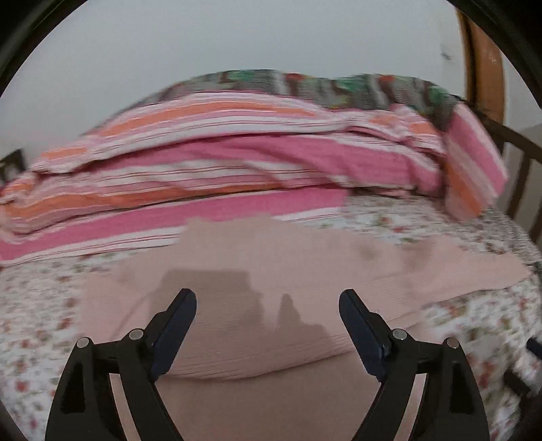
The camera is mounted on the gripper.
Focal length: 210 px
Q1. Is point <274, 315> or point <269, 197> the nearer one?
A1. I'd say point <274, 315>.

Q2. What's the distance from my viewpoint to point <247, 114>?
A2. It's 318 mm away.

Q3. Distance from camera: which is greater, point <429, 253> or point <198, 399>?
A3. Point <429, 253>, it's more distant.

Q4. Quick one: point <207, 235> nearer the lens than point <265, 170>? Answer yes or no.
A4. yes

